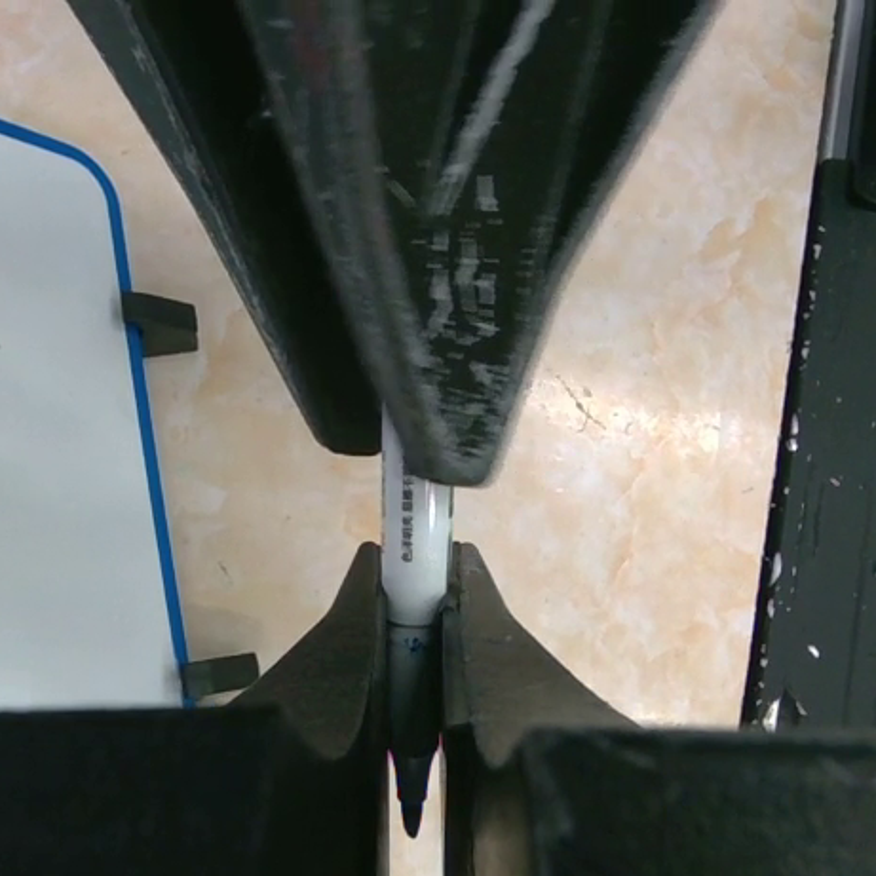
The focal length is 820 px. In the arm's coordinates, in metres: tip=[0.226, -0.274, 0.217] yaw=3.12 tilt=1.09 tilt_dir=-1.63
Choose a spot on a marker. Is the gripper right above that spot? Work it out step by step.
Marker: at (417, 502)
Where the gripper would land: (387, 607)
Gap right in the image ≈ -0.003 m
Gap up in the image ≈ 0.004 m
Image right, in the arm's axes = (cos(yaw), sin(yaw)) = (cos(3.12), sin(3.12)) = (-1.000, 0.022)
Image up, in the arm's axes = (-sin(yaw), cos(yaw)) = (-0.022, -1.000)
Move = gap right × image right + gap up × image up = -0.003 × (-1.000, 0.022) + 0.004 × (-0.022, -1.000) = (0.003, -0.004) m
New position = tip + move = (0.226, -0.274) + (0.003, -0.004) = (0.229, -0.278) m
Distance to move = √(0.003² + (-0.004)²) = 0.005 m
Lined up (within 0.02 m)? 0.005 < 0.02, so yes
